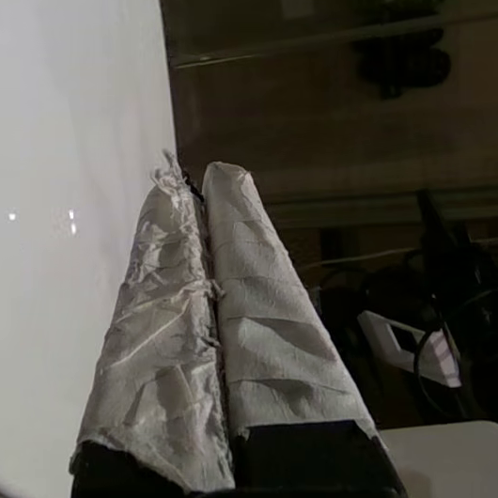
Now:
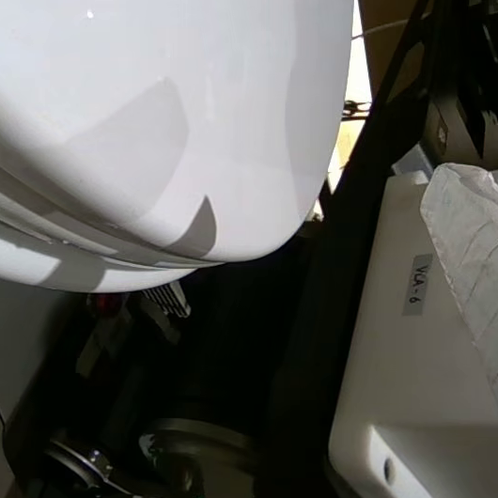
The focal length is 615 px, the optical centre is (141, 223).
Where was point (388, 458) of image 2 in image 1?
out of view
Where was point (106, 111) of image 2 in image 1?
[14, 451]
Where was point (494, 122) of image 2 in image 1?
hidden
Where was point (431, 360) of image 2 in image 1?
out of view
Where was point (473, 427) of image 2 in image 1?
out of view
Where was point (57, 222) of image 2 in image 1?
out of view
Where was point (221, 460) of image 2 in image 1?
out of view
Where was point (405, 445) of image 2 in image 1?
out of view
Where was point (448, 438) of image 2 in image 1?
out of view
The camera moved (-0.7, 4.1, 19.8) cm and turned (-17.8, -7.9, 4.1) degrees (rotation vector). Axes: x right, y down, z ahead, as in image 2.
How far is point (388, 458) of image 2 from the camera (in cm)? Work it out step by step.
In image 1: out of view, so can't triangulate
Depth ≈ 28.9 cm
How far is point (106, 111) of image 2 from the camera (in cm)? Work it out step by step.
In image 1: (14, 451)
Lens distortion: small
Corrected for the turn = (14, 451) rotated by (17.8, 7.9, -4.1) degrees = (115, 253)
Parallax in y = 253 - 111 = 142 px
Pixels from centre = 253 - 223 = 30 px
Depth = (focal length * move down - pixels from centre * move ahead) / parallax = (615 * 4.1 - 30 * 19.8) / 142 = (2521.5 - 594) / 142 = 1927.5 / 142 = 13.6 cm
